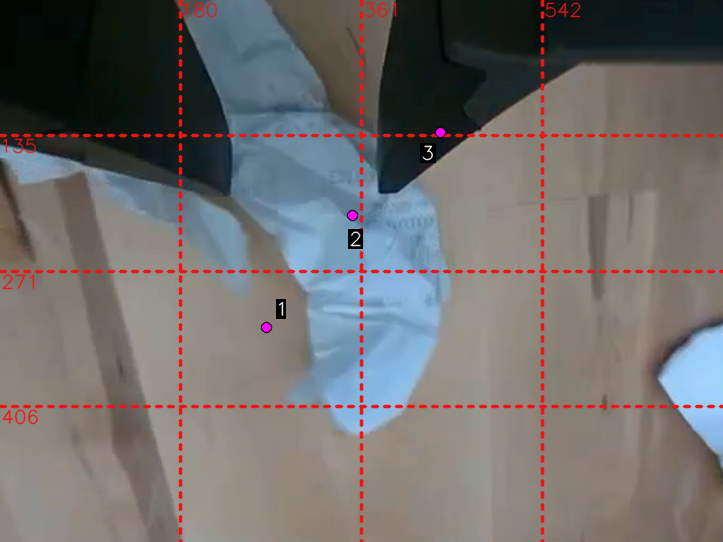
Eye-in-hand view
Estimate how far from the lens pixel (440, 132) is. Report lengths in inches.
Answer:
3.0
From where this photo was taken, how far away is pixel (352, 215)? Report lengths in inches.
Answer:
4.6
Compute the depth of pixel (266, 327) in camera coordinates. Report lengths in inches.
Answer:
5.2
